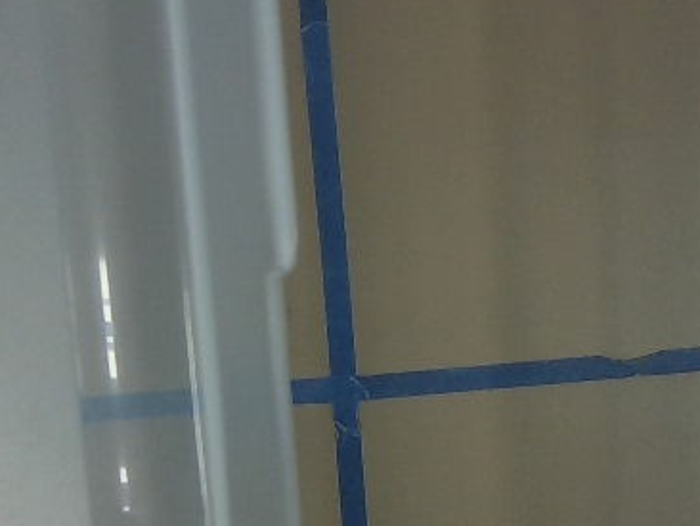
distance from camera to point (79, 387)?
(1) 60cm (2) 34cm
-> (2)
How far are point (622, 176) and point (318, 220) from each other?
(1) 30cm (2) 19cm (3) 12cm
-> (3)
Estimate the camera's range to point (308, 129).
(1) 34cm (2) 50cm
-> (1)
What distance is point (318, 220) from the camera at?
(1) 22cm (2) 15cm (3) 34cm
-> (3)
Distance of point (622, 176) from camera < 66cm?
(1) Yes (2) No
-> (1)
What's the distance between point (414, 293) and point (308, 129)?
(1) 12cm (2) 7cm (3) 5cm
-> (2)
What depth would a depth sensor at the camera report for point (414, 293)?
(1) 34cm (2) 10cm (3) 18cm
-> (1)
